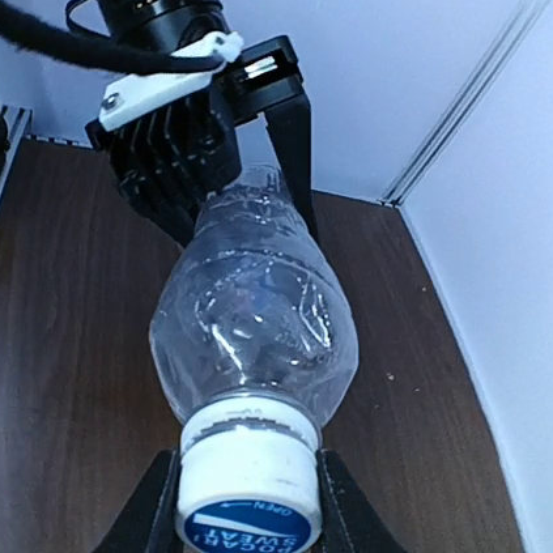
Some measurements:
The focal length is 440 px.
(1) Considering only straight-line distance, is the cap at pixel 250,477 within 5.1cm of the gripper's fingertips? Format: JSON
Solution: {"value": true}
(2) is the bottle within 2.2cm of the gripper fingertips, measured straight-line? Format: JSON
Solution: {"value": false}
